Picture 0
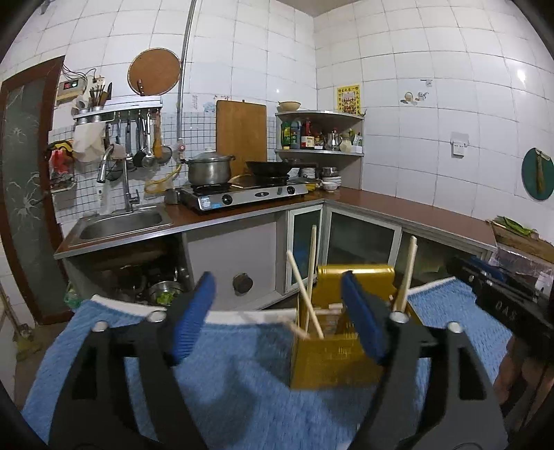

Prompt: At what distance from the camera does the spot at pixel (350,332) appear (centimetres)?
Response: around 26.3 centimeters

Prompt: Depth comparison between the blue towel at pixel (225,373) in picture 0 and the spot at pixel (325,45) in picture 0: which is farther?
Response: the spot at pixel (325,45) in picture 0

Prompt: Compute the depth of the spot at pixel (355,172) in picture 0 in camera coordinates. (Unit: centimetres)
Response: around 175.7 centimeters

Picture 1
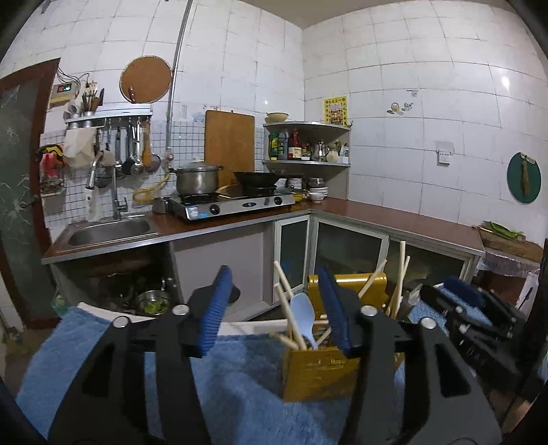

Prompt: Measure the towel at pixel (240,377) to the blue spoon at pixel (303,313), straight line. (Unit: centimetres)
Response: around 15.1 centimeters

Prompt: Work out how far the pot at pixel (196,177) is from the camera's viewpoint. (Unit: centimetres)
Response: around 102.7 centimeters

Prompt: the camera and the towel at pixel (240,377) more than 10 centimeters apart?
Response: yes

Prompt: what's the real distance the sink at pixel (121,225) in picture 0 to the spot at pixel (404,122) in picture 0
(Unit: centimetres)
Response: around 194.2 centimeters

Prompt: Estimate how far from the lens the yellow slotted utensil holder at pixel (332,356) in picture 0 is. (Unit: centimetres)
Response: around 19.7 centimeters

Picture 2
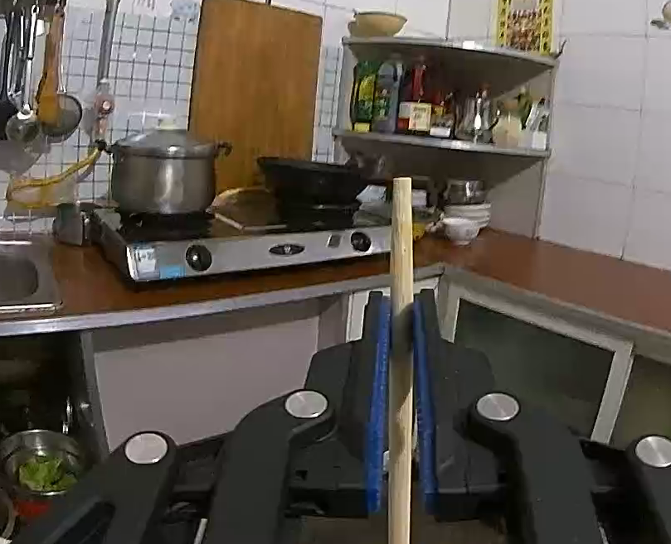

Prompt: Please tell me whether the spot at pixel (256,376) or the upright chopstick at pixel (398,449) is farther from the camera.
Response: the spot at pixel (256,376)

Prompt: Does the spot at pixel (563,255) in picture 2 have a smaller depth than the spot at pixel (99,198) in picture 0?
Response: no

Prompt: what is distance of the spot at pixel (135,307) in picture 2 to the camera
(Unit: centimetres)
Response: around 86.0 centimeters

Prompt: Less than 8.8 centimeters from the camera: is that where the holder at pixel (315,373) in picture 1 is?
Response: no

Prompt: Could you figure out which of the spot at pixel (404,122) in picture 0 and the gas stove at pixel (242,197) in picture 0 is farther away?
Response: the spot at pixel (404,122) in picture 0

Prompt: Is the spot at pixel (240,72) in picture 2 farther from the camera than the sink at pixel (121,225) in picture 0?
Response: yes

